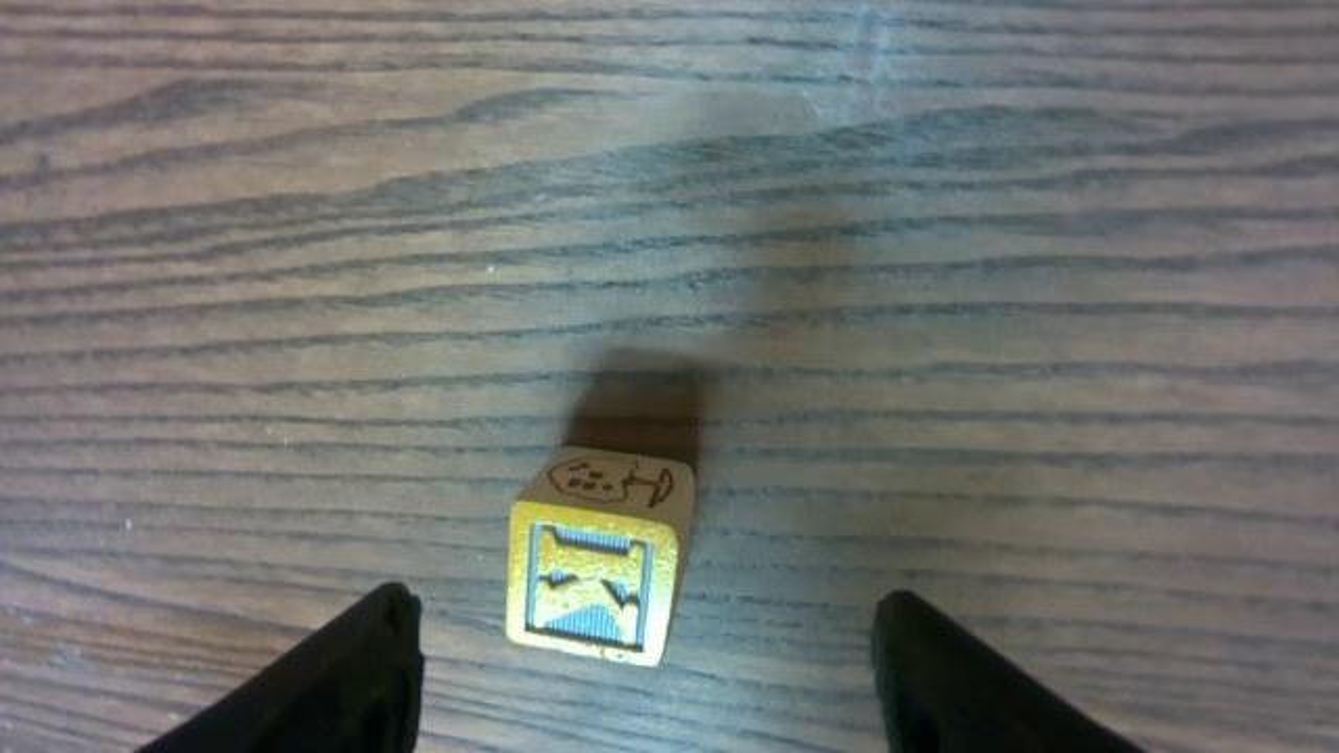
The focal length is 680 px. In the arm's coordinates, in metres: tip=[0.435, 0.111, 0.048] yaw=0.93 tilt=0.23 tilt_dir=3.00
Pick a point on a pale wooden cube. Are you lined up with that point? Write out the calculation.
Pale wooden cube: pixel (601, 511)
Spot straight below the gripper: (678, 544)
Offset right in the picture ≈ -0.014 m
Offset up in the picture ≈ 0.005 m
Picture right, in the arm's axes = (cos(yaw), sin(yaw)) = (cos(0.93), sin(0.93)) = (0.598, 0.802)
Picture up, in the arm's axes = (-sin(yaw), cos(yaw)) = (-0.802, 0.598)
Move = offset right × picture right + offset up × picture up = -0.014 × (0.598, 0.802) + 0.005 × (-0.802, 0.598) = (-0.012, -0.008) m
Target = tip + move = (0.435, 0.111) + (-0.012, -0.008) = (0.423, 0.103) m
Distance to move = √((-0.012)² + (-0.008)²) = 0.014 m
Lined up (within 0.02 m)? 0.014 < 0.02, so yes
